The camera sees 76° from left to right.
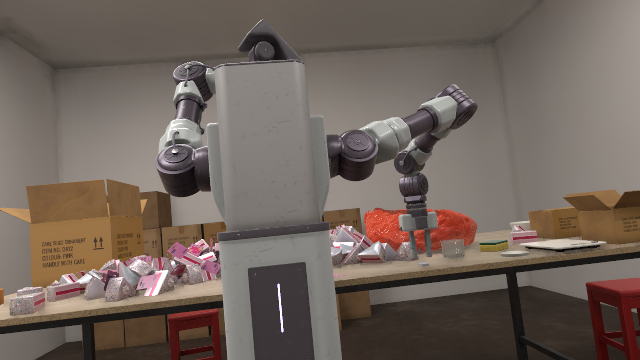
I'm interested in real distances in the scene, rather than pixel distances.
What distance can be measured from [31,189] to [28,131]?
2329 mm

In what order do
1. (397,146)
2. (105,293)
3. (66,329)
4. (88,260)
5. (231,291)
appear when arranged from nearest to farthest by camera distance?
(231,291)
(397,146)
(105,293)
(88,260)
(66,329)

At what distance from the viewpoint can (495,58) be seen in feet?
15.157

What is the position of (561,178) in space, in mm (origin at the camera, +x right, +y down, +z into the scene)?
(2189, -14, 3742)

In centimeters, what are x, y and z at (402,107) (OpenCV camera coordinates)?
(89.3, -78.5, 446.8)

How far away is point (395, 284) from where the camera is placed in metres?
1.286

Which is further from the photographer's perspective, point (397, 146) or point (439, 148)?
point (439, 148)

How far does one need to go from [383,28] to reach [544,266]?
3210 millimetres

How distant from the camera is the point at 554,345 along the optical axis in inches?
101.02

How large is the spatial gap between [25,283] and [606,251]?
4009 mm

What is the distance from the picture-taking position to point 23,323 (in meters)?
1.078

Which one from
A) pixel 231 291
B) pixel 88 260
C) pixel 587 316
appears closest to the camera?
pixel 231 291

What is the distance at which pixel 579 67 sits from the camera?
133.87 inches

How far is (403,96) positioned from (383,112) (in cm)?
28.9

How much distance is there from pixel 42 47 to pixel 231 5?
72.10 inches

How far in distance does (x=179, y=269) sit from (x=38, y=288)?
0.449 metres

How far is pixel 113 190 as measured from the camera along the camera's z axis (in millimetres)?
1915

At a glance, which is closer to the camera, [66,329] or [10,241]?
[10,241]

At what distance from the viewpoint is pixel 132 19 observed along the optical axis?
338.5cm

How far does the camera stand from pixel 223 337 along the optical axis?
3544 mm

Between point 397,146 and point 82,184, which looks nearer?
point 397,146

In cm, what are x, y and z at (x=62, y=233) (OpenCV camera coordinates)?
(-113.3, 23.5, 181.7)

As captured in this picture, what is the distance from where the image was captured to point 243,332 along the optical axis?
720mm
